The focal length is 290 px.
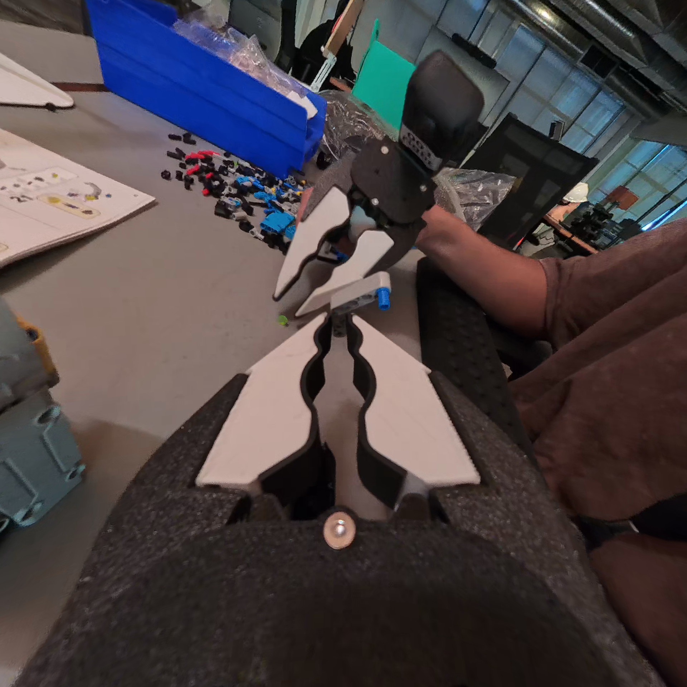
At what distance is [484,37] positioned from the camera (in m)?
4.973

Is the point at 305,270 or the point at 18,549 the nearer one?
the point at 18,549

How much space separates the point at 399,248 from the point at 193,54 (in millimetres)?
387

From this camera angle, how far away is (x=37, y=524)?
0.372ft

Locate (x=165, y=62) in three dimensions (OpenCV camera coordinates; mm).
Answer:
(-230, -362, 372)

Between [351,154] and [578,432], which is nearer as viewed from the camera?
[351,154]

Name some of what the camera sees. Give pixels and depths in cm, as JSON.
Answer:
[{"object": "blue pin", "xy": [383, 297], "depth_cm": 12.0}, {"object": "grey perforated beam", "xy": [357, 293], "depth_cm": 12.7}, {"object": "grey table", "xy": [167, 297], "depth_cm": 21.4}, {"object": "blue bin", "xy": [200, 89], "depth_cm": 38.7}]

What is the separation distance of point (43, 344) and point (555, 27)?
7.528 m

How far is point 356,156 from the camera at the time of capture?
0.232m

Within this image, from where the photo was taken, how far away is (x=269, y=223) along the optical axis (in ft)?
1.113

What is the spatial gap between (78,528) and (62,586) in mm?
19

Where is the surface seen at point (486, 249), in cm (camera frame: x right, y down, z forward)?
(18.0, -11.9, 36.2)

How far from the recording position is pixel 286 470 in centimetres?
6.6

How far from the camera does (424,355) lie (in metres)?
0.297

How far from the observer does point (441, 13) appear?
4.884 meters

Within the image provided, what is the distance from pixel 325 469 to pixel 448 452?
12.6cm

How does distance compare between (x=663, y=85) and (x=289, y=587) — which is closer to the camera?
(x=289, y=587)

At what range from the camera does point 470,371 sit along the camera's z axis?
0.290m
